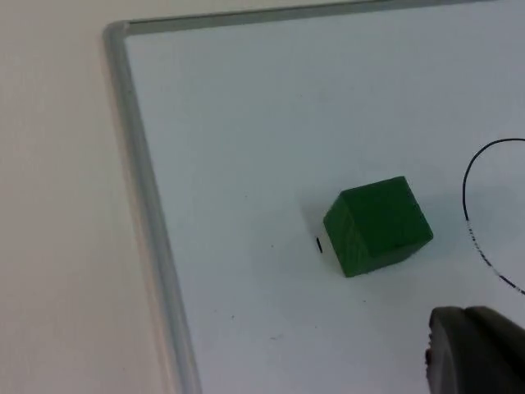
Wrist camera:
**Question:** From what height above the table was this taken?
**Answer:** 33.4 centimetres

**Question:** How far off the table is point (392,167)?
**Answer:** 0.0 centimetres

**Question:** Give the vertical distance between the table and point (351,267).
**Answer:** 1.9 centimetres

